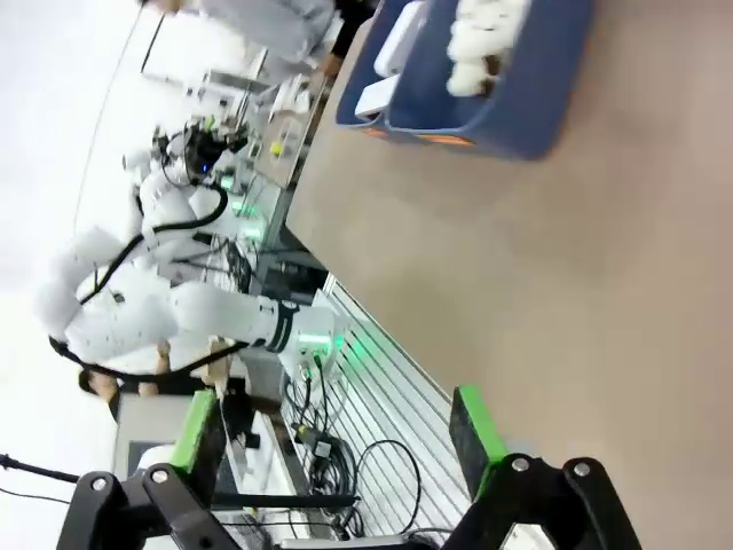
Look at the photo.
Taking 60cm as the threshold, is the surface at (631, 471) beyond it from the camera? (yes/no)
no
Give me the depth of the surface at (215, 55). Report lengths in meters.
4.462m
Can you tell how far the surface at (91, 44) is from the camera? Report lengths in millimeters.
3662mm
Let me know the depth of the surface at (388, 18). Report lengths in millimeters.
606mm
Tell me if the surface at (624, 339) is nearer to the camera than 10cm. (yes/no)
no
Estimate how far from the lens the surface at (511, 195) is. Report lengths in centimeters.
40.8cm
